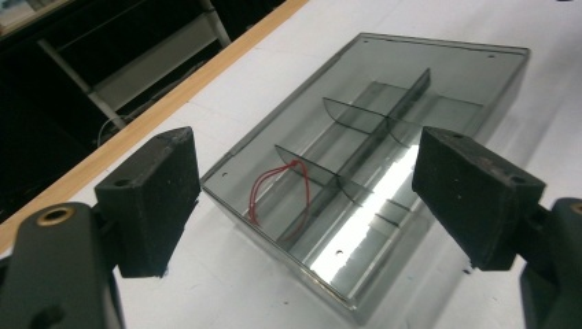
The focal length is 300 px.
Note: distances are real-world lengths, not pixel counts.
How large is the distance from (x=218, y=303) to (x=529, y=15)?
358 millimetres

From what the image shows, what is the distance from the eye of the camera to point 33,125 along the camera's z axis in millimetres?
1272

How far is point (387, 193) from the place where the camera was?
0.647 ft

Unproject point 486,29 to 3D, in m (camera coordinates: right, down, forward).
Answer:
(0.184, -0.128, 0.279)

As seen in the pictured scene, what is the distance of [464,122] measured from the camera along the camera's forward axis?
0.707ft

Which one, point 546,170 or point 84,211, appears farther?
point 546,170

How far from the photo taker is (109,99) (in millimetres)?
1433

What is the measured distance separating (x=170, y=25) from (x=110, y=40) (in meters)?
0.31

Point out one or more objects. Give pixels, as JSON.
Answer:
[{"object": "thin red looped wire", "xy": [277, 187]}]

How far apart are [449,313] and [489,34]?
25.5cm

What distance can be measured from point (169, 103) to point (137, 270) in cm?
39.0

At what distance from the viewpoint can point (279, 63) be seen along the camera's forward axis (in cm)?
36.0

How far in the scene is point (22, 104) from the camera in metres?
1.21

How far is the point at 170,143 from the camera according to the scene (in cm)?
9.2

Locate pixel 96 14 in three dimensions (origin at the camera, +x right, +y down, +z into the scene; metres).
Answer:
(-0.860, -0.667, 1.304)

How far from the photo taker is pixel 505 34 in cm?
26.6

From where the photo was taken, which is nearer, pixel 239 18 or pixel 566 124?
pixel 566 124
